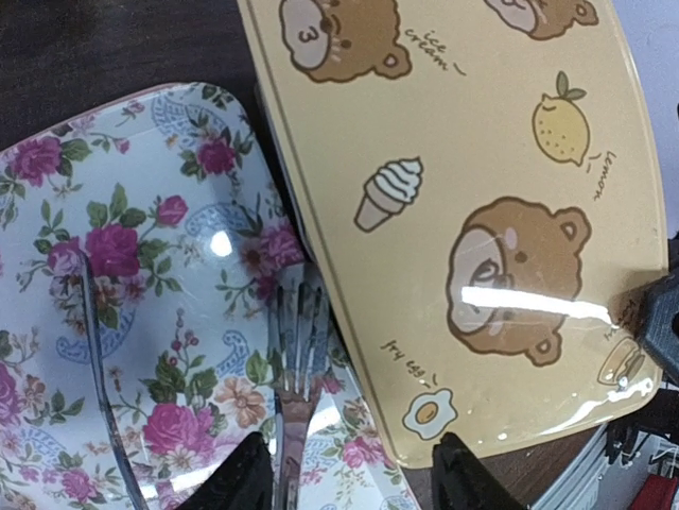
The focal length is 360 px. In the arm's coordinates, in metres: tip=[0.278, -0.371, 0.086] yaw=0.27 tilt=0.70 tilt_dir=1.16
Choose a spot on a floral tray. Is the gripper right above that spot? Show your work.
Floral tray: pixel (64, 267)
Where the gripper would land: (282, 395)
Error right in the picture ≈ -0.097 m
Error up in the picture ≈ 0.053 m
Picture right, in the arm's axes = (cos(yaw), sin(yaw)) = (cos(0.27), sin(0.27)) = (0.964, 0.267)
Picture up, in the arm's axes = (-sin(yaw), cos(yaw)) = (-0.267, 0.964)
Move = error right * picture right + error up * picture up = -0.097 * (0.964, 0.267) + 0.053 * (-0.267, 0.964) = (-0.108, 0.025) m
Goal = tip + move = (0.278, -0.371) + (-0.108, 0.025) = (0.170, -0.346) m
Distance to move = sqrt((-0.108)^2 + 0.025^2) = 0.111 m
Lined up (within 0.02 m)? 0.111 >= 0.02, so no
